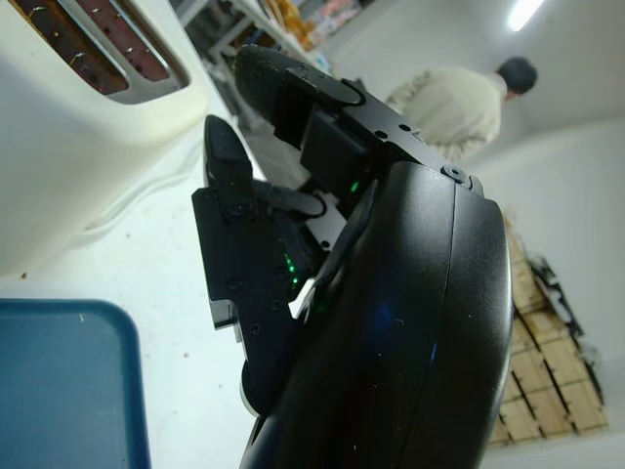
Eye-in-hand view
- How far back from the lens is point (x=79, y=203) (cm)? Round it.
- Roughly 16 cm
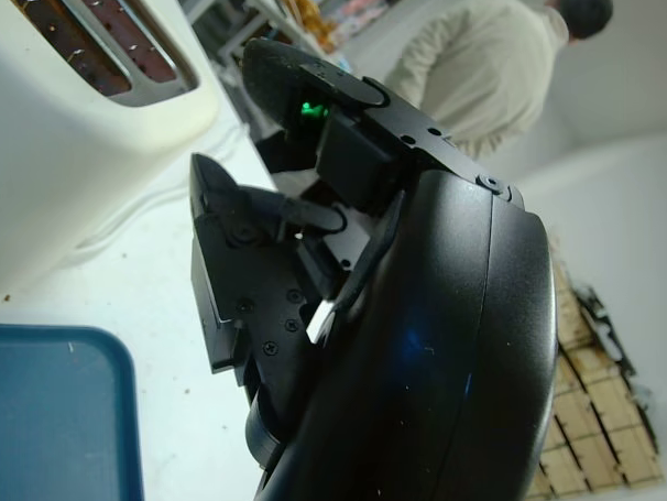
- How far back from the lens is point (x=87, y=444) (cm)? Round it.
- Roughly 20 cm
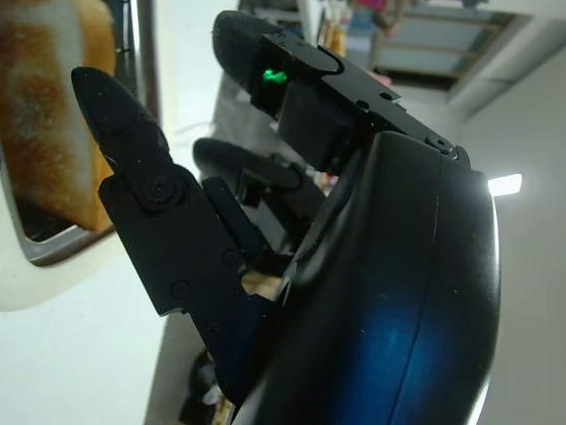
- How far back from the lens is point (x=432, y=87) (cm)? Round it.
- Roughly 453 cm
